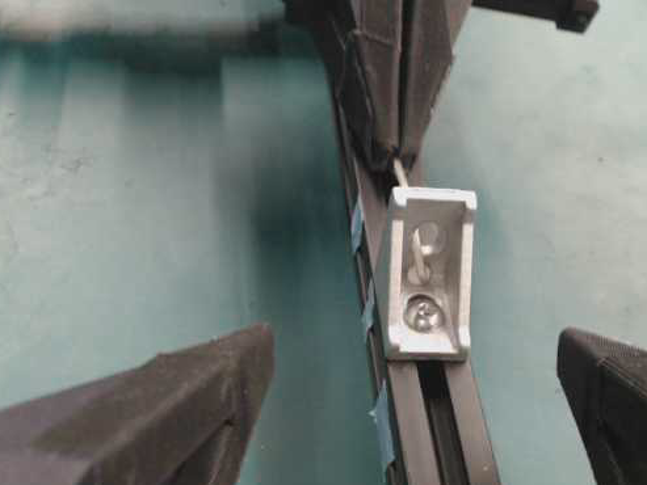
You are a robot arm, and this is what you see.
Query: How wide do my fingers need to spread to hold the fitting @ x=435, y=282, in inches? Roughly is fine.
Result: Roughly 1 inch.
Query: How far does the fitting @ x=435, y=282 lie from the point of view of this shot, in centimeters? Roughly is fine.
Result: It's 20 centimeters away.
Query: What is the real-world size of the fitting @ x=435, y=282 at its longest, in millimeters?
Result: It's 37 millimeters long.
